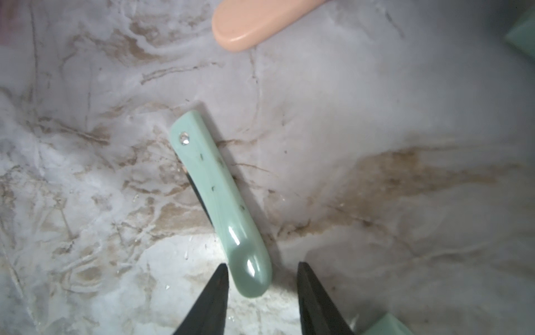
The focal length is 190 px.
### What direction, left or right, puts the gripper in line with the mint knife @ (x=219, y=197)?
left

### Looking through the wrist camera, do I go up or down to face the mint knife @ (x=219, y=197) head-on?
up

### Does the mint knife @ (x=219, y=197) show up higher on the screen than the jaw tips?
yes

